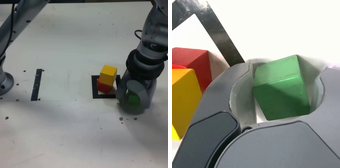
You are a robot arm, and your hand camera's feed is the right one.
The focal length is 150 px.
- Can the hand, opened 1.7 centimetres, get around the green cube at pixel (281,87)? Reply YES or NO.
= NO
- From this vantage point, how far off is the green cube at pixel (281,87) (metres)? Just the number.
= 0.109
